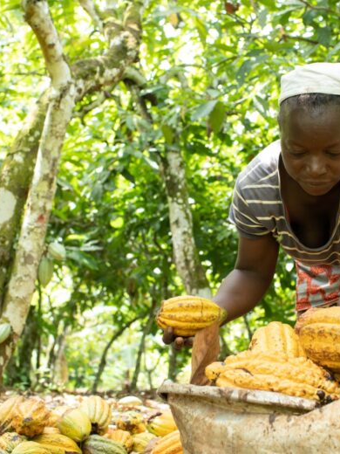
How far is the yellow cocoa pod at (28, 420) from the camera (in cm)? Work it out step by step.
Endpoints: (31, 397), (31, 438)
True size ~ 13.6 cm
Size in pixels = 438 - 397 = 41 px
Focal length ~ 720 px
Distance = focal length * true size / size in pixels = 720 * 13.6 / 41 = 238.8 cm
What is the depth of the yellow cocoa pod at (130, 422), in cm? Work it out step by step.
Endpoints: (114, 422), (144, 422)
True size ~ 11.6 cm
Size in pixels = 144 - 114 = 30 px
Distance = focal length * true size / size in pixels = 720 * 11.6 / 30 = 278.4 cm
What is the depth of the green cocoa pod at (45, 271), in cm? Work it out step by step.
Endpoints: (47, 256), (44, 286)
True size ~ 15.4 cm
Size in pixels = sqrt((47 - 44)**2 + (286 - 256)**2) = 30 px
Distance = focal length * true size / size in pixels = 720 * 15.4 / 30 = 369.6 cm
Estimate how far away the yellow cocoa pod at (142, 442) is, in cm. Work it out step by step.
Endpoints: (132, 438), (158, 438)
True size ~ 9.3 cm
Size in pixels = 158 - 132 = 26 px
Distance = focal length * true size / size in pixels = 720 * 9.3 / 26 = 257.5 cm
